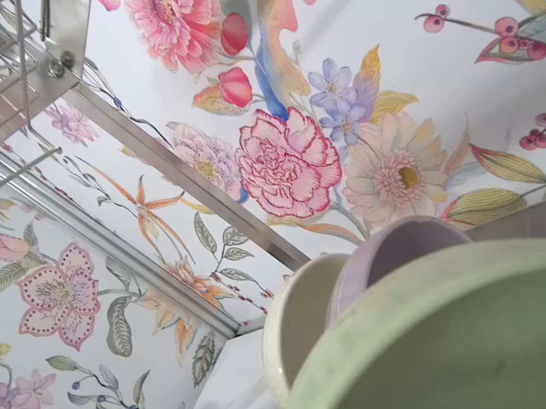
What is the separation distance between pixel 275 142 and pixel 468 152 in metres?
0.193

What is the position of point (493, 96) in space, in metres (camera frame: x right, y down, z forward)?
(0.168, -0.077, 0.289)

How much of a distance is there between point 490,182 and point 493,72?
95 millimetres

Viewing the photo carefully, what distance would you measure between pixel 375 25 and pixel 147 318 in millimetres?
658

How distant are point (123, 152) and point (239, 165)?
19.7 cm

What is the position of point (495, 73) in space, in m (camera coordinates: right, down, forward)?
(0.164, -0.090, 0.279)

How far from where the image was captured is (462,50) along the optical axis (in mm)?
280

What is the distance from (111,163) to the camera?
1.941 ft

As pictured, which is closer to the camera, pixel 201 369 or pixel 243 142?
pixel 243 142

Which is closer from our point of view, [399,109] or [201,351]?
[399,109]

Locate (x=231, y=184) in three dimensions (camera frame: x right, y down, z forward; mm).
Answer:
(-55, -25, 504)

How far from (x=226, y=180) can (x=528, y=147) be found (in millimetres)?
333

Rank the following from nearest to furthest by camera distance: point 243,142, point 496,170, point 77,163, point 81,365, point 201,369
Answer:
point 496,170 < point 243,142 < point 77,163 < point 81,365 < point 201,369

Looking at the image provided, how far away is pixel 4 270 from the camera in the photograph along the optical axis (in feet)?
2.200

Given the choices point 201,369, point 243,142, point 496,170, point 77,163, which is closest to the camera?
point 496,170

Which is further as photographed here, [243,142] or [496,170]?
[243,142]

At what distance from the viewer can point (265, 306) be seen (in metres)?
0.702

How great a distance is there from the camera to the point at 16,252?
0.688 meters

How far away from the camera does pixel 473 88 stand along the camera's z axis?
0.292 meters

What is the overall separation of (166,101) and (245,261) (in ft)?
0.905

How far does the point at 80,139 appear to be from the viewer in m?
0.581

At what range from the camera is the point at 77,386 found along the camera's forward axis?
66.1 cm

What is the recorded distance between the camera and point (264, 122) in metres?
0.409
